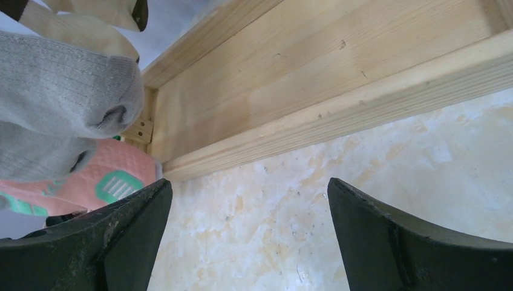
Does the beige sock at x=79, y=30 appear on the right-hand side relative to the gripper? (yes/no)
No

Looking at this photo, what's the depth of the beige sock at x=79, y=30?
Around 38.5 centimeters

